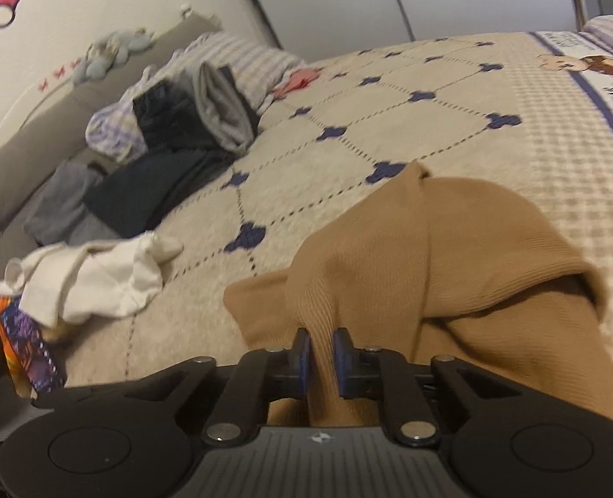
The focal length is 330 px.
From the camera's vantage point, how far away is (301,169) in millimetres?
526

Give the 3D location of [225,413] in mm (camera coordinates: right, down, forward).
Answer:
(-17, 35, 62)

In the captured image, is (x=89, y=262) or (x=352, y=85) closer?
(x=89, y=262)

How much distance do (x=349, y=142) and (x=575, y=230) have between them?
39.2 centimetres

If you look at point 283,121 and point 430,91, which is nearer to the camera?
point 430,91

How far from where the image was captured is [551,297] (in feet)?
0.521

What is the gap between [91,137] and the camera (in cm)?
73.3

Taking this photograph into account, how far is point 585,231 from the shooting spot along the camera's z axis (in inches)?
8.70

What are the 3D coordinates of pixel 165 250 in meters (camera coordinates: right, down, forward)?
(-0.213, 0.002, 0.468)

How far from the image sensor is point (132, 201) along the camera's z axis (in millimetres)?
596

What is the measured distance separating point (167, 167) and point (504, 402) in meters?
0.708

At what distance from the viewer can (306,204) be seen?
1.426 feet

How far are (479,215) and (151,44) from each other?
1.211 m

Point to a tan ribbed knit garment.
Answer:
(436, 247)

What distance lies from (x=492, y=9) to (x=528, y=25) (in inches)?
7.23

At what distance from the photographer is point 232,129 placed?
0.683 metres

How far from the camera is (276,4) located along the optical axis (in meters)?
1.470

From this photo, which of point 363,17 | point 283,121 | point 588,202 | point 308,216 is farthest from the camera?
point 363,17
